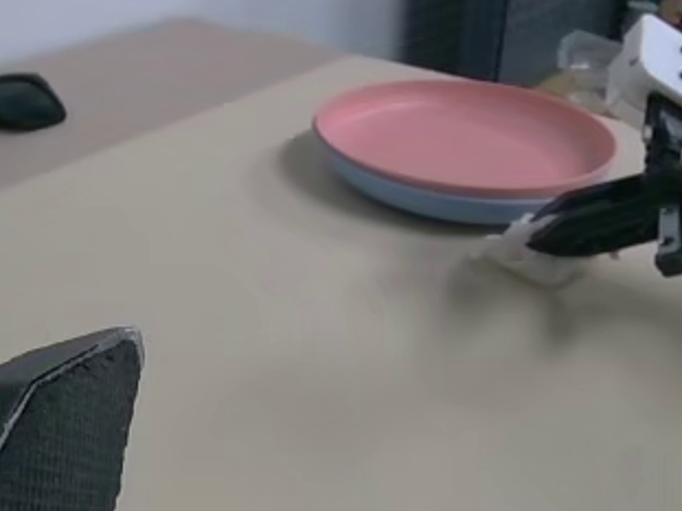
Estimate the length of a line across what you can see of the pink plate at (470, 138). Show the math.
Actual span: about 19.3 cm
Endpoints: (314, 124), (615, 151)
Span in pixels = sqrt((615 - 314)^2 + (151 - 124)^2) = 302 px
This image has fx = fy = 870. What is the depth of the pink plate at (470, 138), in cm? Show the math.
Depth = focal length * actual span / span in pixels = 870 * 19.3 / 302 = 55.6 cm
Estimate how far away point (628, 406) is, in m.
0.357
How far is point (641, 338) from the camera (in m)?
0.403
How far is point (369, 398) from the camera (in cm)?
35.0
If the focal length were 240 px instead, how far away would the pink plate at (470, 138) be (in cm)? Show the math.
Depth = focal length * actual span / span in pixels = 240 * 19.3 / 302 = 15.3 cm
